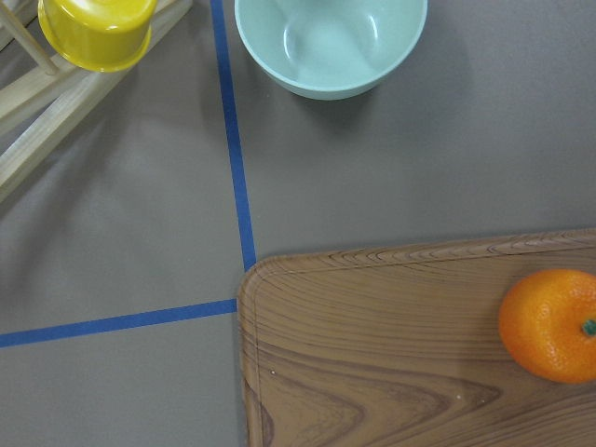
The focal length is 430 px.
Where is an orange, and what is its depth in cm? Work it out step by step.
Pixel: (547, 314)
Opposite edges: (547, 270), (547, 378)
Apparent span = 378 - 270 = 108 px
Actual span ≈ 6.8 cm
Distance from the camera = focal length · actual span / apparent span = 430 · 6.8 / 108 = 27.1 cm
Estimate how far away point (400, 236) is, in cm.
33.0
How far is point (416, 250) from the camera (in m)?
0.318
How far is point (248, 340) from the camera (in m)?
0.312
